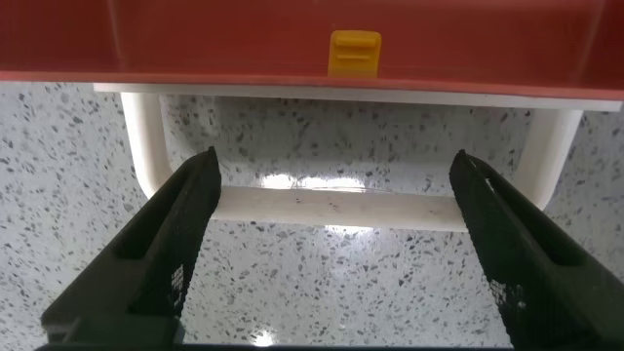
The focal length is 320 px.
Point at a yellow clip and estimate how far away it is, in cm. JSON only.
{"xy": [356, 52], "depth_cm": 9.6}
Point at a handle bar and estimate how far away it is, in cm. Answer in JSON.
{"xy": [336, 207], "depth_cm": 12.6}
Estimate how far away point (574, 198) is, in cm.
14.9
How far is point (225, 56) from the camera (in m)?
0.128
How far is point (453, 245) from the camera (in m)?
0.160
